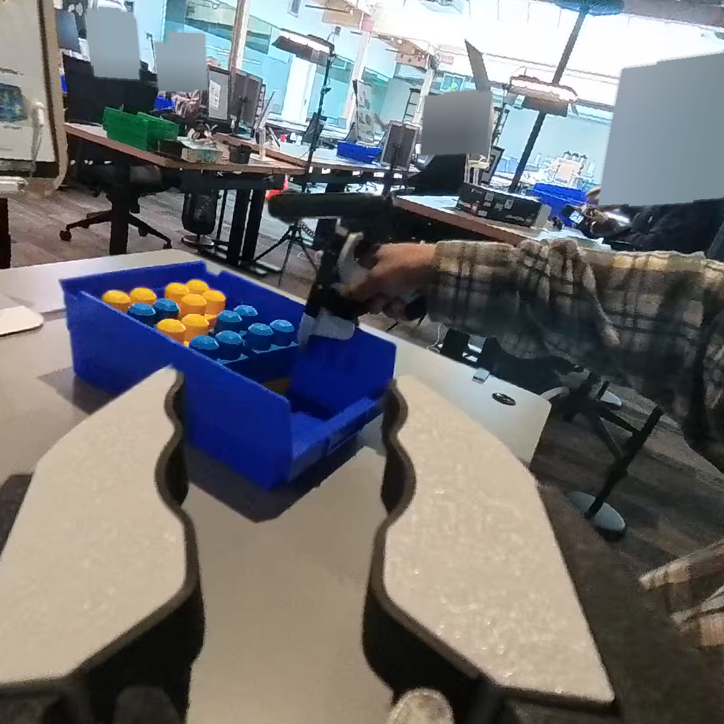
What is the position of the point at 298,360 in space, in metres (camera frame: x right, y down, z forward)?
(-0.081, 0.001, 0.630)

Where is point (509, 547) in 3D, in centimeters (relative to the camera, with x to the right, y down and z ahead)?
(2.1, 2.8, 8.1)

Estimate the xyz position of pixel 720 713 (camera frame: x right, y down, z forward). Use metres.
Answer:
(0.040, 0.040, 0.062)

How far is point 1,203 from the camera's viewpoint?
1292 millimetres

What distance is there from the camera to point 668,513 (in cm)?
222.9

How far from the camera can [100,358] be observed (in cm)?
50.2

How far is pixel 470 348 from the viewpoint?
95.29 inches

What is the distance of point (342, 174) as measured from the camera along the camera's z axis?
4.100 m

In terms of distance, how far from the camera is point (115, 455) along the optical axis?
8.9 cm

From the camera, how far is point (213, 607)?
33.0 cm

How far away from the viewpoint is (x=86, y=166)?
9.842 feet

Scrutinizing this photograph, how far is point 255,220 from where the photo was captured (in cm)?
377.8
